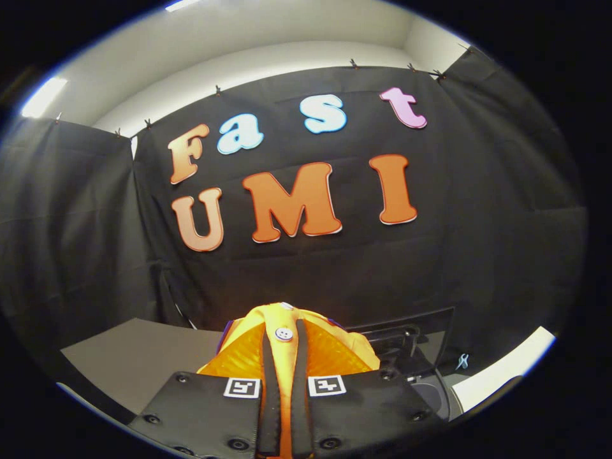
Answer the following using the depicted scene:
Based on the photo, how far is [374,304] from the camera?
0.80 meters

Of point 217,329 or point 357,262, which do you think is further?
point 217,329

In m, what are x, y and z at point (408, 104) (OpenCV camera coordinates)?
(0.536, -0.710, 0.735)

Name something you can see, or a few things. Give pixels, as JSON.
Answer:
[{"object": "single white button", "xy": [284, 333]}, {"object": "washing machine", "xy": [414, 357]}]

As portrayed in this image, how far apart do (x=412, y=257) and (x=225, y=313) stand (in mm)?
940

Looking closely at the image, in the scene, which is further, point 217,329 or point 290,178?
point 217,329

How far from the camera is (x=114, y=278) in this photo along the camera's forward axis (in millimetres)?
623

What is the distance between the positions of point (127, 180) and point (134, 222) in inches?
11.56

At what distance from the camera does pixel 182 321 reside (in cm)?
85.3

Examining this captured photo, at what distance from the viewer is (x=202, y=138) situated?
2.861 feet

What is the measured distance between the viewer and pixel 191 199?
88.9 cm

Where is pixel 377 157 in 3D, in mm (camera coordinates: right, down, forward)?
(303, -341, 775)

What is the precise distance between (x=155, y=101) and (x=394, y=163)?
1681 mm

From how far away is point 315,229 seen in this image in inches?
32.37

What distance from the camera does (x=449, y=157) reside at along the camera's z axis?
72.5 cm

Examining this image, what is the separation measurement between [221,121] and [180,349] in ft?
3.64

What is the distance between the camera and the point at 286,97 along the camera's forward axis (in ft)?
2.66
